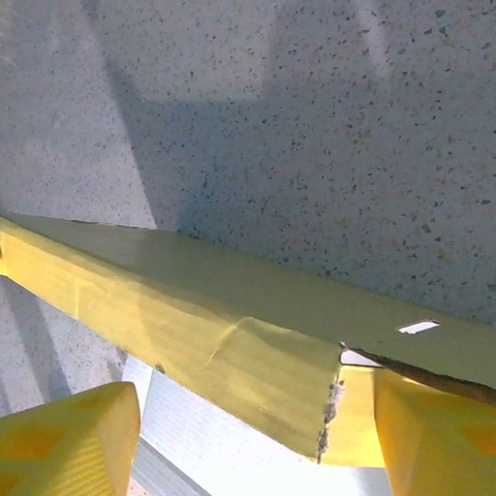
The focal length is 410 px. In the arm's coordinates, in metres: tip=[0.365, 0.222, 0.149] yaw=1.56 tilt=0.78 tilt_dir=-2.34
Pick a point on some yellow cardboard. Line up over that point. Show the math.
Yellow cardboard: pixel (246, 330)
Going straight down, the gripper lands at: (271, 395)
Offset right in the picture ≈ -0.008 m
Offset up in the picture ≈ 0.015 m
Picture right, in the arm's axes = (cos(yaw), sin(yaw)) = (cos(1.56), sin(1.56)) = (0.011, 1.000)
Picture up, in the arm's axes = (-sin(yaw), cos(yaw)) = (-1.000, 0.011)
Move = offset right · picture right + offset up · picture up = -0.008 · (0.011, 1.000) + 0.015 · (-1.000, 0.011) = (-0.015, -0.008) m
New position = tip + move = (0.365, 0.222) + (-0.015, -0.008) = (0.350, 0.214) m
Distance to move = √((-0.015)² + (-0.008)²) = 0.017 m
Lined up before the move (within 0.02 m)? 0.017 < 0.02, so yes
